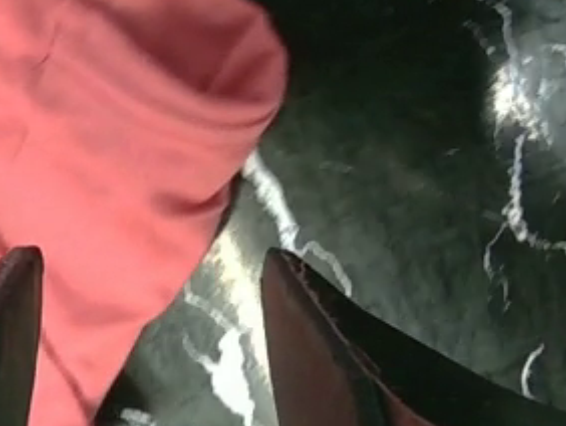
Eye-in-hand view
I want to know how far the spot at pixel (432, 248) is from the spot at pixel (177, 49). Answer in inches. No need to be exact. Spell it out.
three inches
Estimate the camera's range to the spot at pixel (510, 205). Answer in inches. No need to be exact. Spell it out.
eight inches
Tell me the distance between the spot at pixel (119, 49) and the spot at pixel (510, 205). Answer in inches. No need to be exact. Spell it out.
four inches
Compare the depth of the spot at pixel (227, 270) and the spot at pixel (177, 49). Which is farther?
the spot at pixel (227, 270)
